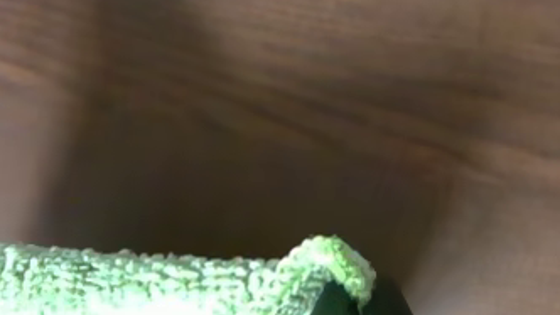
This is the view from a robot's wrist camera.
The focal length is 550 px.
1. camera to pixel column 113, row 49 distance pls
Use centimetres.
Estimated at 40.7 cm.
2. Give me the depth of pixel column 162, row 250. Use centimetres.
Close to 37.0 cm.
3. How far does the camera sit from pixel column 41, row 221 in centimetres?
I'd say 40.4 cm.
